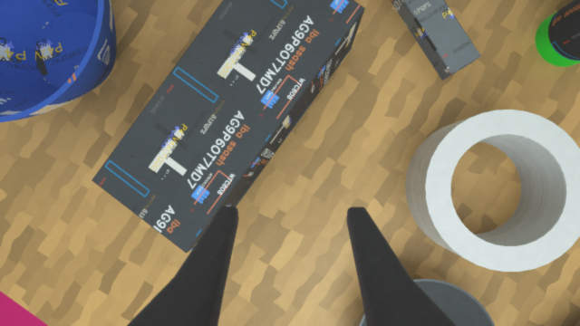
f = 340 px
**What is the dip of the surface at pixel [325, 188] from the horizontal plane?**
~0 deg.

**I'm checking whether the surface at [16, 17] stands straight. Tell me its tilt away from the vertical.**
~29 deg.

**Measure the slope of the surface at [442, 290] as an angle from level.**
~53 deg.

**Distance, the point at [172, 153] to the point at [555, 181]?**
~26.2cm.

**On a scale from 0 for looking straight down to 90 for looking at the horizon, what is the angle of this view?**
~4 deg.

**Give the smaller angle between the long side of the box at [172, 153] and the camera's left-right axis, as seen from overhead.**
~54 deg.

